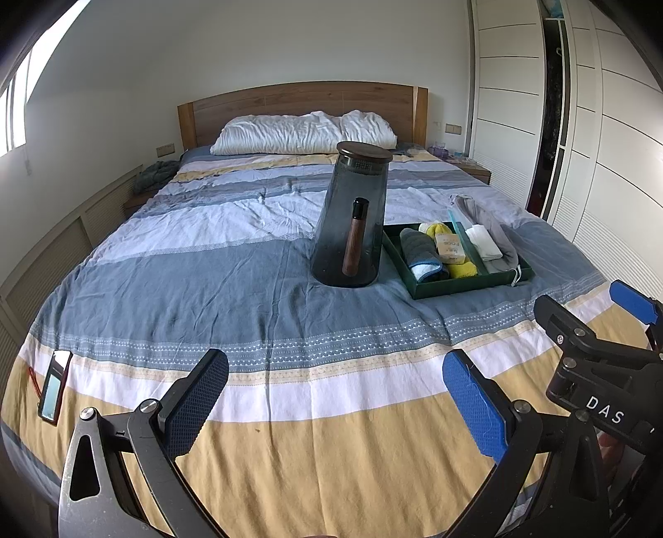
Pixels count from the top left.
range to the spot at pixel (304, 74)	131 cm
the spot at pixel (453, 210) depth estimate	58 cm
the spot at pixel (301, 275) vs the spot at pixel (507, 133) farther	the spot at pixel (507, 133)
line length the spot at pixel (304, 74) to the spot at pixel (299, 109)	28 cm
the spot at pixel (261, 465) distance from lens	21 cm
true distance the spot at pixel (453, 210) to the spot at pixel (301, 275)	42 cm
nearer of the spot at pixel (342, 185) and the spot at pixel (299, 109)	the spot at pixel (342, 185)
